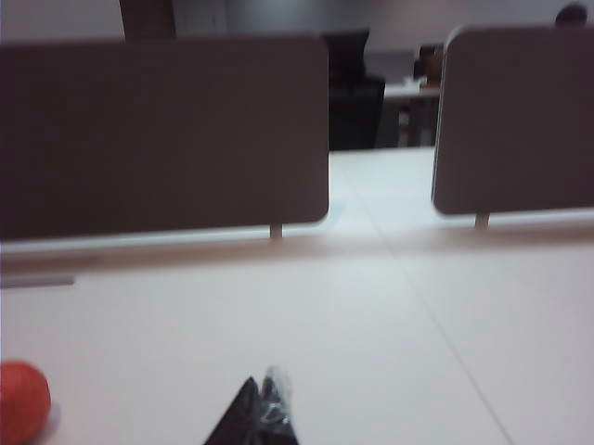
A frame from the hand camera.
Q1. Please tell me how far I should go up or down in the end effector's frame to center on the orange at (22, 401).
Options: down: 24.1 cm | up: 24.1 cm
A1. down: 24.1 cm

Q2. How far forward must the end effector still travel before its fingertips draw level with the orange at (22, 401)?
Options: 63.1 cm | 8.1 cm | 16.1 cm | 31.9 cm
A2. 16.1 cm

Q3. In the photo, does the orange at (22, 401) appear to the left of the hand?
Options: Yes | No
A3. Yes

